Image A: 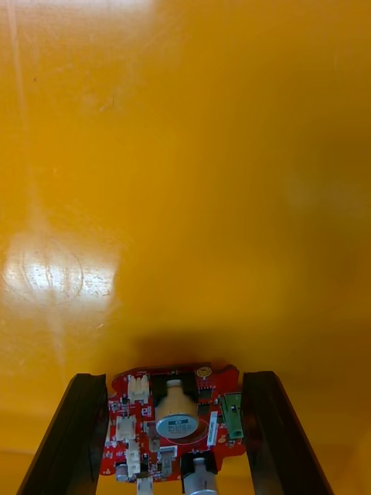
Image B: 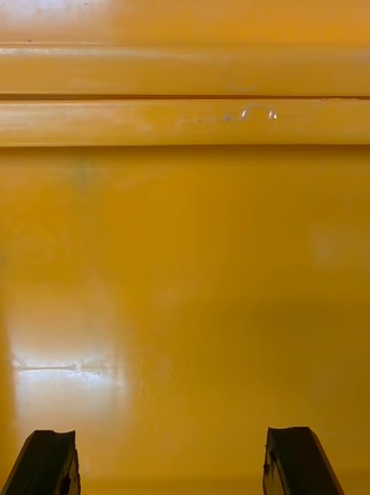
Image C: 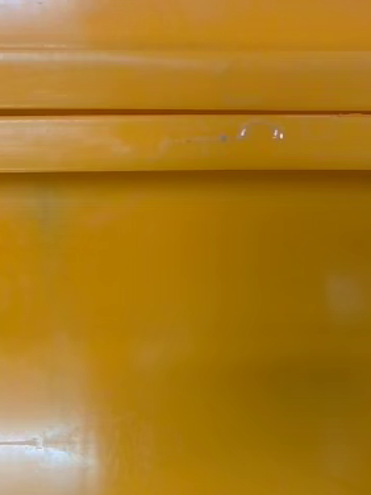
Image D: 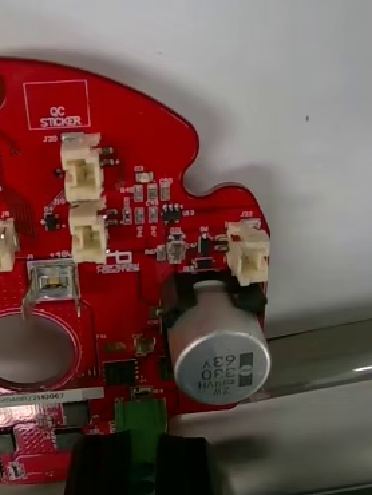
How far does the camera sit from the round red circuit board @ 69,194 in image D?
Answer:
roughly 3.3 inches
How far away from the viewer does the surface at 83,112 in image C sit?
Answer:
roughly 5.6 inches
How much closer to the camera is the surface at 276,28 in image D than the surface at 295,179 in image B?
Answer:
5.2 inches
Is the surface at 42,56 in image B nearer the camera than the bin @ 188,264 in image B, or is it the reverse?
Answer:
the surface at 42,56 in image B
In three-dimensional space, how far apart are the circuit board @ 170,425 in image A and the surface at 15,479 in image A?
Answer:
roughly 5.0 inches
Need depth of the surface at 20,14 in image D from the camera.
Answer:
roughly 3.1 inches
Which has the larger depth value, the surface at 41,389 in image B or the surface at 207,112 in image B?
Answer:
the surface at 41,389 in image B
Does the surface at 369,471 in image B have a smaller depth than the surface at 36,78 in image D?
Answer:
no
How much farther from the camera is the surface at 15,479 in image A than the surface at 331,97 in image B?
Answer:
1.0 inches
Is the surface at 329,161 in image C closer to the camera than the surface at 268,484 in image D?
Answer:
no
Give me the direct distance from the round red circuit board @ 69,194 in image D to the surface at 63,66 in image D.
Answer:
roughly 0.8 inches
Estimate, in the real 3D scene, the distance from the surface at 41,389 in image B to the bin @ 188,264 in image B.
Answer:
roughly 4.8 inches
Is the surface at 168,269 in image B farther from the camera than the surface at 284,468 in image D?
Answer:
yes
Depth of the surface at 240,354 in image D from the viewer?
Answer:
roughly 3.7 inches
